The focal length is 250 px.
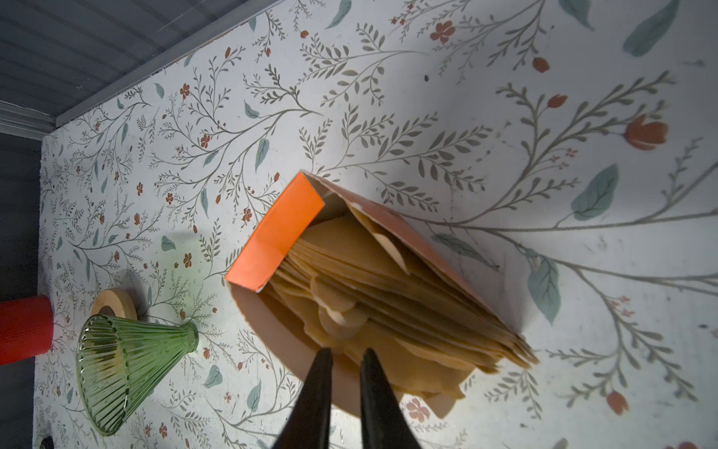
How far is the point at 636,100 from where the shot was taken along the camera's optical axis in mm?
132

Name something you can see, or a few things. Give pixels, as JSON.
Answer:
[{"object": "filters", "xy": [388, 280]}]

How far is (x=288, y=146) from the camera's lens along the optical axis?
23.5cm

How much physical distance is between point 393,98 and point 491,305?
151 mm

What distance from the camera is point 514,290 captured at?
0.500ft

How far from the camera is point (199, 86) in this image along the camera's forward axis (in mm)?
298

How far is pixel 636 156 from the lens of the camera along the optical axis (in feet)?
0.429

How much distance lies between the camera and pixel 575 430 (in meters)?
0.138

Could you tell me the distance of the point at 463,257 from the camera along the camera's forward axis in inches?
6.52

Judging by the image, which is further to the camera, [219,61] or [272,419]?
[219,61]

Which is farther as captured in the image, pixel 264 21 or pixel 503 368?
pixel 264 21

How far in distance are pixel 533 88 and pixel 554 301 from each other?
0.388 feet

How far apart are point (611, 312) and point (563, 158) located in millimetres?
81

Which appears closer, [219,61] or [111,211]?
[219,61]

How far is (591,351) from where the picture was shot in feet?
0.446

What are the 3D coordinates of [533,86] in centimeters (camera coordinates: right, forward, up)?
(11.3, 15.2, 7.5)

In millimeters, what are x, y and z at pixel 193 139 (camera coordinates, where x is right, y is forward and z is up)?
(-183, 301, 89)

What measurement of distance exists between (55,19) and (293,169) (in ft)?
1.254
